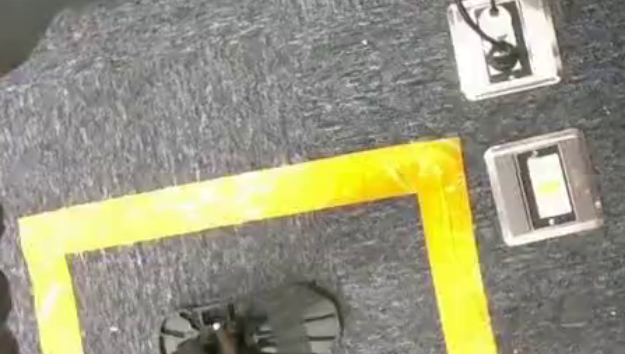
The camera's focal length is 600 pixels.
Which object has the greater depth, the point at (502, 13) or the point at (302, 256)? Answer in a sentence.
The point at (302, 256) sits farther back.
Is the point at (332, 105) at a shallower depth than the point at (614, 32)?
No.
In three-dimensional space, how far apart are the point at (144, 24) and the point at (614, 32) in cm? Tell me briefly.
About 57.6 cm apart.
Say the depth of the point at (144, 24). (Unit: cm) Tell me briefly.
Somewhere near 79.6 cm.
At what distance from the camera does the point at (56, 179) appear in cm? Tell me briefly.
Approximately 85.4 cm.
So how far away from us is the point at (263, 172) in this picture in cm? Answer in a sentence.
It's about 76.1 cm away.
What's the straight distance from the point at (263, 172) over to the point at (502, 13) in cm? Tell me briefly.
roughly 34.6 cm
